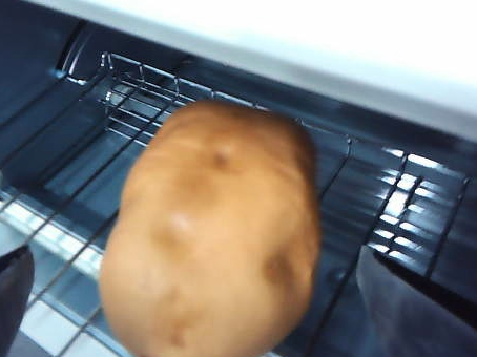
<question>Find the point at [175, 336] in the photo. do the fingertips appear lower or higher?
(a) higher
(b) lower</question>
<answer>a</answer>
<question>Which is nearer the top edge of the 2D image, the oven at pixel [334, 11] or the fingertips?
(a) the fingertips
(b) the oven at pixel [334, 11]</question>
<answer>b</answer>
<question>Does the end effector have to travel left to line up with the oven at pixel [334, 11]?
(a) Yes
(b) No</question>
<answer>b</answer>
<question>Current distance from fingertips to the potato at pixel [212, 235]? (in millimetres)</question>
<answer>17 millimetres</answer>
